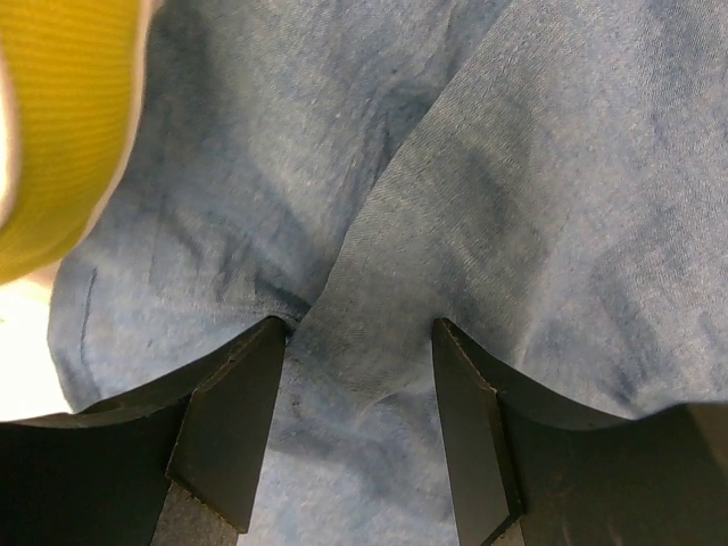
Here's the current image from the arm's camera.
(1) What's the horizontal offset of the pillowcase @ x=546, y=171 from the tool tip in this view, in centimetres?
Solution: Right 5.7 cm.
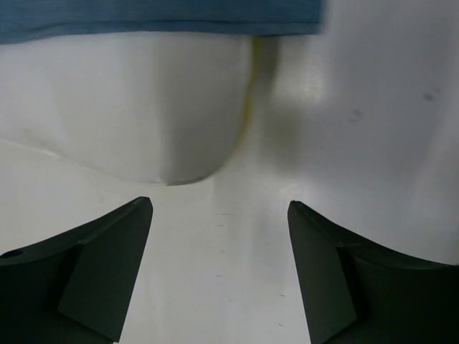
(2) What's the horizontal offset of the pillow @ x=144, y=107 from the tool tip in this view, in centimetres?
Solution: Left 3.3 cm.
